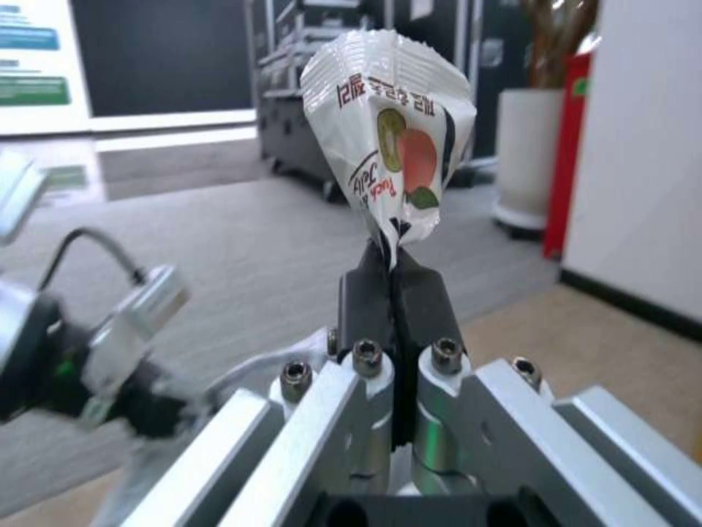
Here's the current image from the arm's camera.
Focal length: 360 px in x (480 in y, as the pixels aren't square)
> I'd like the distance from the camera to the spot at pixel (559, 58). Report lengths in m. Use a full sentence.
In this image, the depth of the spot at pixel (559, 58) is roughly 1.47 metres.
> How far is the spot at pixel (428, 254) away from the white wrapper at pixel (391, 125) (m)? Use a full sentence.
The Euclidean distance from the spot at pixel (428, 254) to the white wrapper at pixel (391, 125) measures 1.32 metres.
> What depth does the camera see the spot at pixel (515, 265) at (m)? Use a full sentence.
Looking through the camera, the spot at pixel (515, 265) is about 1.33 metres away.
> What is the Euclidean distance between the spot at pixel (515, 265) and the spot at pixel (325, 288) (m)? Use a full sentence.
The distance from the spot at pixel (515, 265) to the spot at pixel (325, 288) is 0.72 metres.
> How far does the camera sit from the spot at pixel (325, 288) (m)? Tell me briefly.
The spot at pixel (325, 288) sits 1.22 metres from the camera.
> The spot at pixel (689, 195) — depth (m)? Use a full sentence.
The spot at pixel (689, 195) lies at roughly 0.89 metres from the camera.
